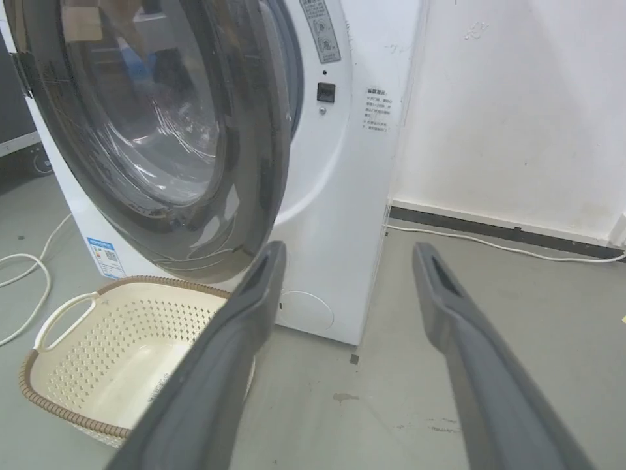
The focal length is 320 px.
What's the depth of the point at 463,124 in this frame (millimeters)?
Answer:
Roughly 814 millimeters.
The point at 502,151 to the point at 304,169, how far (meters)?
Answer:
Roughly 0.645 meters.
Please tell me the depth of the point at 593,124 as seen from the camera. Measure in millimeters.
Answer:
Roughly 717 millimeters.
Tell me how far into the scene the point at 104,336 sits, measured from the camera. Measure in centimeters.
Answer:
Roughly 57.4 centimeters.
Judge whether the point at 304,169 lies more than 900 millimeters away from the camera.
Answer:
No.
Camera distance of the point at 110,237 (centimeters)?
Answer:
Roughly 66.2 centimeters.
